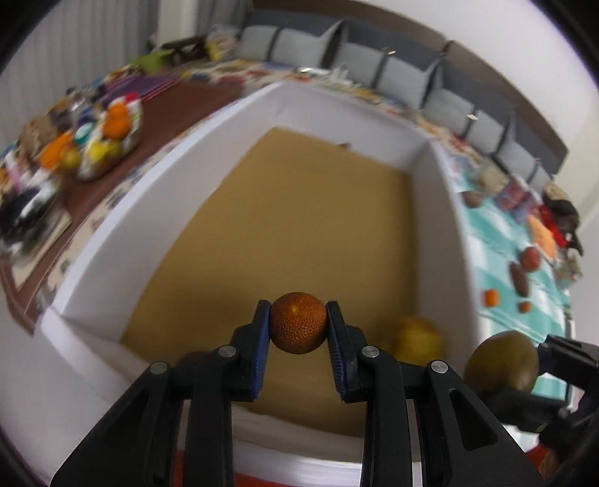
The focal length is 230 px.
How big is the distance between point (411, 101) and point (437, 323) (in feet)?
4.213

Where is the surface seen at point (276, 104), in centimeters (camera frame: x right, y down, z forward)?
(-3.8, -26.3, 36.6)

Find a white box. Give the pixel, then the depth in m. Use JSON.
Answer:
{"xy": [150, 209], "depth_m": 0.174}

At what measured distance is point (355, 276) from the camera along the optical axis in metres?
0.260

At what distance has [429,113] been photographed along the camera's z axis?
0.992 m

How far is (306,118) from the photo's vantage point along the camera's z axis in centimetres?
39.3

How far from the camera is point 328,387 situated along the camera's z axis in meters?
0.184

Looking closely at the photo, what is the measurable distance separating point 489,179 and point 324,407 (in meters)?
0.653

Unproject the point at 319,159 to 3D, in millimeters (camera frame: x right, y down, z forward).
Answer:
(39, -151, 374)

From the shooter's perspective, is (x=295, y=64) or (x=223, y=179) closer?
(x=223, y=179)

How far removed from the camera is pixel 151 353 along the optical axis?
169mm

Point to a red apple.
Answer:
(531,258)

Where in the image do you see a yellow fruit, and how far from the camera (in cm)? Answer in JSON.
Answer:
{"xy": [417, 339], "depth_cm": 16.4}

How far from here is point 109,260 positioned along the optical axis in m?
0.137

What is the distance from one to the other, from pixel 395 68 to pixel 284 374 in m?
1.379

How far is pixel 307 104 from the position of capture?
0.370 metres

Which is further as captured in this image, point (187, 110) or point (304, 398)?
point (187, 110)

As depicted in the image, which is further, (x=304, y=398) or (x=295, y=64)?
(x=295, y=64)

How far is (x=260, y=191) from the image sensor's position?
30.5 cm

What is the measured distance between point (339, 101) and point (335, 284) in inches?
12.53
